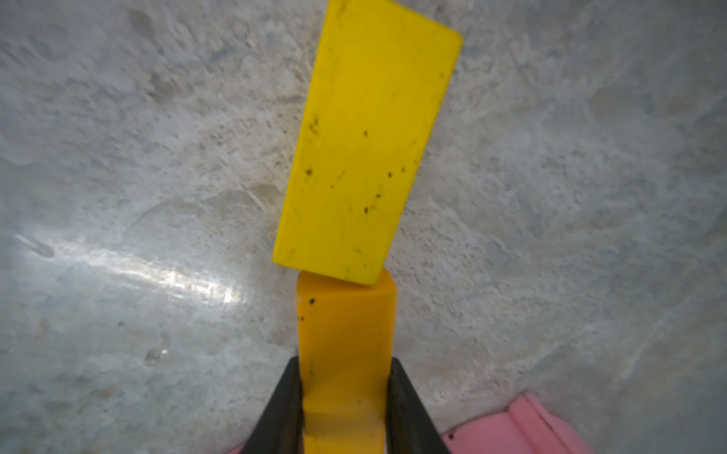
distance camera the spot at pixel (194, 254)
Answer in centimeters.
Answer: 8.4 cm.
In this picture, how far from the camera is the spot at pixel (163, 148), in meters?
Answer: 0.073 m.
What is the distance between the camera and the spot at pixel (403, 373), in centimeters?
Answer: 8.1 cm.
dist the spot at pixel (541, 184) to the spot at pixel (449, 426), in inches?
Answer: 4.3 in.
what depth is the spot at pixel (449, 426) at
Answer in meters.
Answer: 0.120 m.
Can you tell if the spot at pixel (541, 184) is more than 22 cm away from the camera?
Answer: No.
